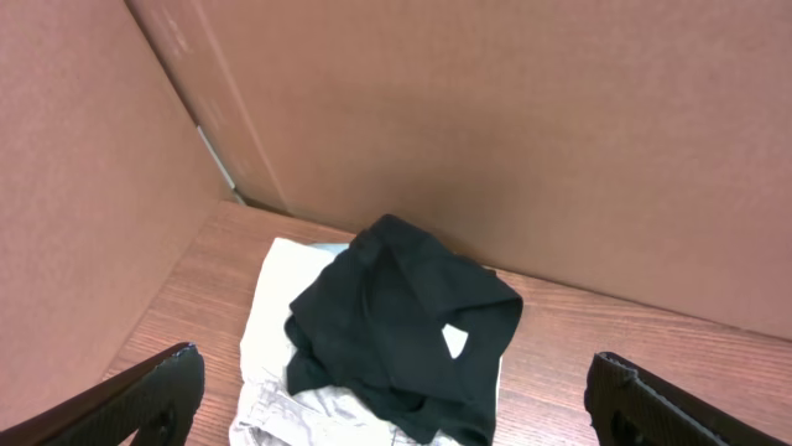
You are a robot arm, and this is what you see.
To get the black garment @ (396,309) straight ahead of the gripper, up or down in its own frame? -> down
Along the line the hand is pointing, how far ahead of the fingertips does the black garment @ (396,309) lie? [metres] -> 0.237
